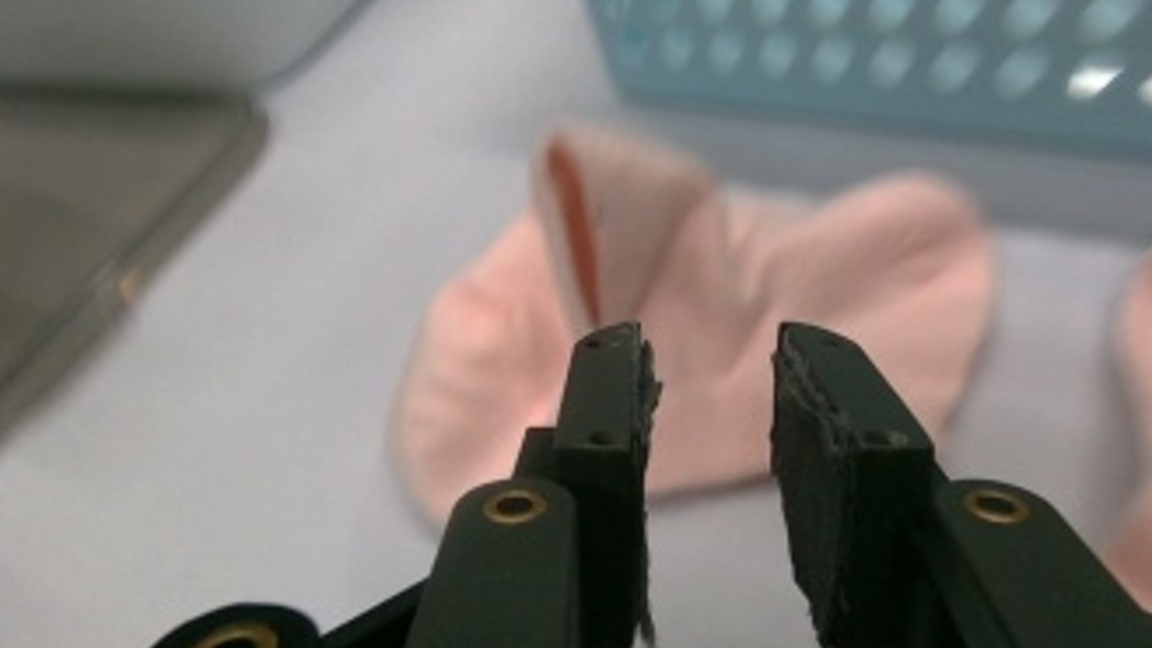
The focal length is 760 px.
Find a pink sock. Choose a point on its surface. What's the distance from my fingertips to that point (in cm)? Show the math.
Where the fingertips would meet: pixel (708, 391), depth ≈ 11.2 cm
Pink sock: pixel (632, 246), depth ≈ 16.0 cm
Forward = object depth - fingertip depth = 16.0 - 11.2 = 4.8 cm
Right of the fingertips ≈ -1.2 cm
Down from the fingertips ≈ -2.7 cm
Straight-line distance = sqrt(forward^2 + right^2 + down^2) = sqrt(4.8^2 + (-1.2)^2 + (-2.7)^2) = 5.6 cm
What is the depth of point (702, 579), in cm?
14.2
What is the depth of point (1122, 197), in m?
0.175
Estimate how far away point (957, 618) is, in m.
0.063
